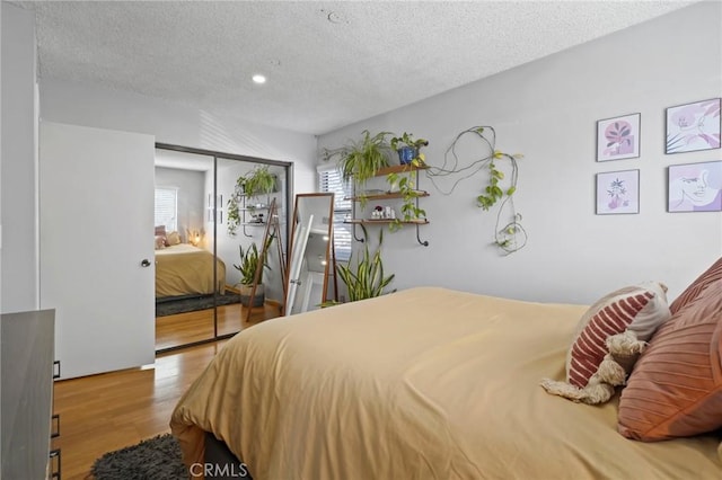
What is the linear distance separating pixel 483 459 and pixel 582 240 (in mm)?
2079

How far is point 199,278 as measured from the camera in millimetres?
3820

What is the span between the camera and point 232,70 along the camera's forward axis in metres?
2.80

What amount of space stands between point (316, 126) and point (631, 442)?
4.13m

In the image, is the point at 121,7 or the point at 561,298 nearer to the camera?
the point at 121,7

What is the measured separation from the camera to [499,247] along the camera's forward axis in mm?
2861

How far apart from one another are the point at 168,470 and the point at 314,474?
1173mm

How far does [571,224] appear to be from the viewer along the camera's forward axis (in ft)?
8.14

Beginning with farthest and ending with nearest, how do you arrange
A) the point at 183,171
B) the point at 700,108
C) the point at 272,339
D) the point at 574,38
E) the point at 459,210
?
the point at 183,171 > the point at 459,210 > the point at 574,38 > the point at 700,108 > the point at 272,339

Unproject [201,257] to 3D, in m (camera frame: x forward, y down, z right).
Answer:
(3.82, 0.19, -1.71)

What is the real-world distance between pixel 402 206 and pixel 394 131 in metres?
0.81

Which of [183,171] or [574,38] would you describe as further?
[183,171]

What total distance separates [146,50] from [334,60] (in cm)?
131

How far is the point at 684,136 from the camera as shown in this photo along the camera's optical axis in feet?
6.68

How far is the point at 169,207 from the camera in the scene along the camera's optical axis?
3.58 metres

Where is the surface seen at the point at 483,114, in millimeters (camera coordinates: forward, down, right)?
(2953, -1040, 1012)

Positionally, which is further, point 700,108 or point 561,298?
point 561,298

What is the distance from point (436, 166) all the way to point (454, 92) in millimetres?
648

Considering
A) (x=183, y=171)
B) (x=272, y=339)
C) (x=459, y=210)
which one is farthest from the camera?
(x=183, y=171)

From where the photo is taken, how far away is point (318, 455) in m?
1.10

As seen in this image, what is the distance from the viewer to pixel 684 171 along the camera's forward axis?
80.0 inches

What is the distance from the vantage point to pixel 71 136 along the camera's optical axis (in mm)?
2801

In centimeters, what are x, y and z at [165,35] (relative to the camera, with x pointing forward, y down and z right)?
(230, -132, -126)
